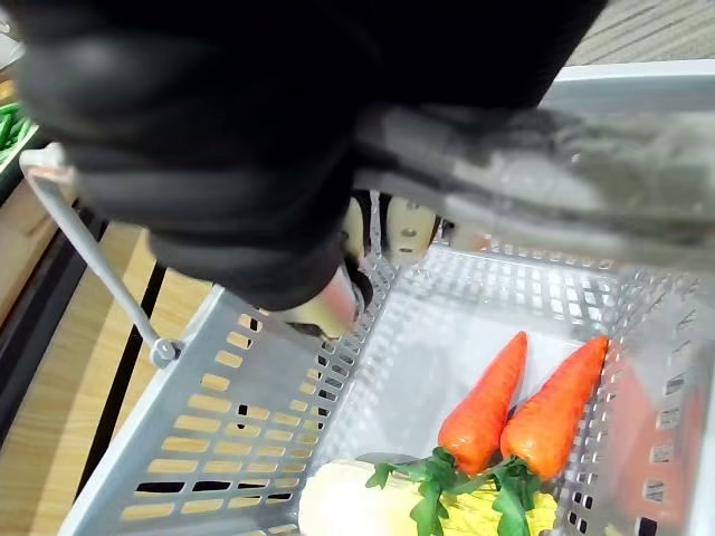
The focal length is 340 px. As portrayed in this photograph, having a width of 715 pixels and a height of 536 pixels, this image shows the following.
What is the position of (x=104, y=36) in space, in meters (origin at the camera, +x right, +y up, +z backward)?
(-0.028, 0.028, -0.038)

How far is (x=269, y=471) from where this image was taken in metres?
0.27

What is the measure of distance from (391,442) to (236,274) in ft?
0.90

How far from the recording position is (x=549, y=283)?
1.015 feet

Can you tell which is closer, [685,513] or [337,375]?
[685,513]

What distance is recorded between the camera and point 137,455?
18.3 cm

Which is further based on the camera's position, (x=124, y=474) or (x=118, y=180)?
(x=124, y=474)

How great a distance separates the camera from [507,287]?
0.32 metres

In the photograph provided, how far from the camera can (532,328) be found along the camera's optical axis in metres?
0.30

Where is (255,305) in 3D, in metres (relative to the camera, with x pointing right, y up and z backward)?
(-0.024, -0.006, -0.085)

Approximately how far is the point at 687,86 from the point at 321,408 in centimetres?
31.4

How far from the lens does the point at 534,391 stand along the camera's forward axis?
0.27 m

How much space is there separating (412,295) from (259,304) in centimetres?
28.7

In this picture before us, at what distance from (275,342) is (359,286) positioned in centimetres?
14.8

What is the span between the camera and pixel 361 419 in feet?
1.03

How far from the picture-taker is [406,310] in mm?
351

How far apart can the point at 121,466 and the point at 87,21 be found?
20.8 cm

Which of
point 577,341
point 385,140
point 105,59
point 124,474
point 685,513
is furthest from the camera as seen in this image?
point 577,341

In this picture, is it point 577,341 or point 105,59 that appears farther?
point 577,341

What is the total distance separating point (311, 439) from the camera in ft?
1.00

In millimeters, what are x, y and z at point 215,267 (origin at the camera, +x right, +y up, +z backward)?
(-27, 3, -68)

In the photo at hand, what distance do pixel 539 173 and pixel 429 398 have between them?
0.28m

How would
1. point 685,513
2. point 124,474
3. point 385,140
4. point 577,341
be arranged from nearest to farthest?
point 385,140, point 685,513, point 124,474, point 577,341
